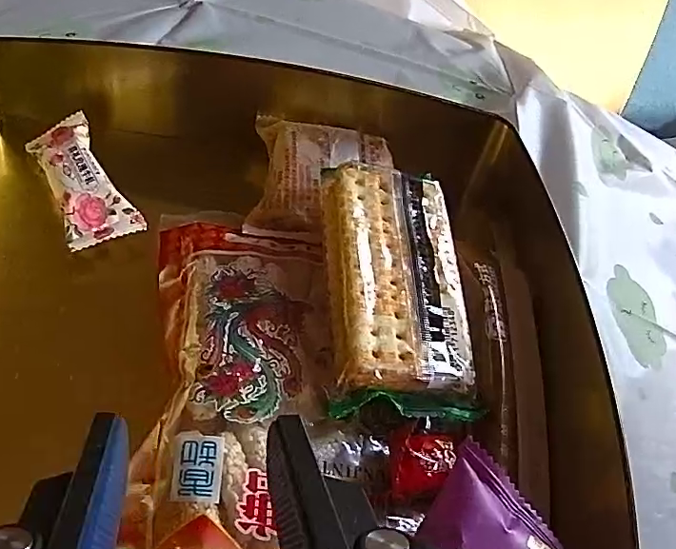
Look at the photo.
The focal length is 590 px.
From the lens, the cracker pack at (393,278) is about 0.209 metres away.
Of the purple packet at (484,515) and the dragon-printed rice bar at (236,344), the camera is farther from the dragon-printed rice bar.
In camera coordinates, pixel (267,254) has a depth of 0.226 metres.
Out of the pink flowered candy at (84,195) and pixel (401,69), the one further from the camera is pixel (401,69).
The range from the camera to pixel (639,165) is 0.410 metres.
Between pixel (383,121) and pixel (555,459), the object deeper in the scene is pixel (383,121).
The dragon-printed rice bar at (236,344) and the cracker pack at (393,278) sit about 0.060 metres from each other.
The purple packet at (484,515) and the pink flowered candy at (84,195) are 0.198 metres apart.
